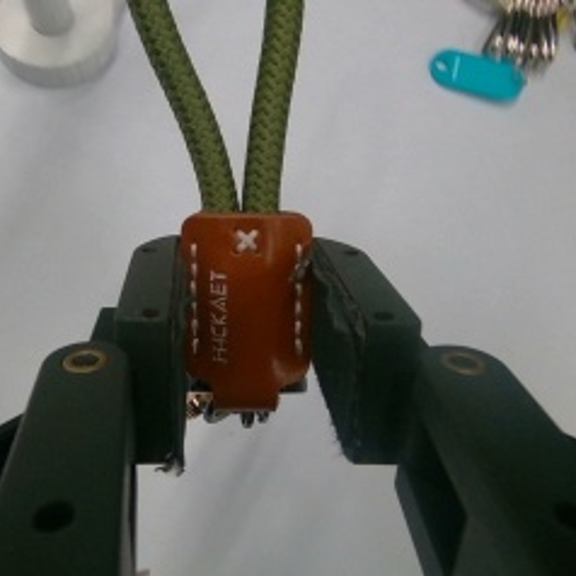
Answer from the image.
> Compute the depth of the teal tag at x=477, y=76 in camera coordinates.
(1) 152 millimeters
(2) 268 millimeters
2
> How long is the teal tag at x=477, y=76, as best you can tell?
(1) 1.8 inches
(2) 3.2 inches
1
